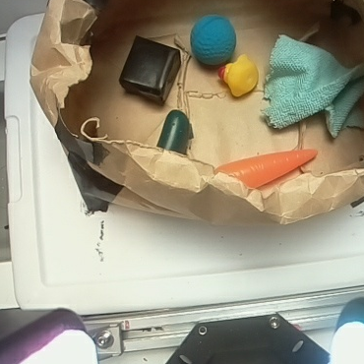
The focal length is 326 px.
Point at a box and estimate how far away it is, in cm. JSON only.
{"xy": [150, 68], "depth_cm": 28.1}
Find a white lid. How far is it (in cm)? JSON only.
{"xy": [228, 244], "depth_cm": 29.5}
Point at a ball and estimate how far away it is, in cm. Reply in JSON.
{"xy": [213, 39], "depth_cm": 27.2}
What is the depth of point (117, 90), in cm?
30.4
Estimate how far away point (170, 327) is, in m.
0.292
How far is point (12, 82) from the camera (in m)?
0.314
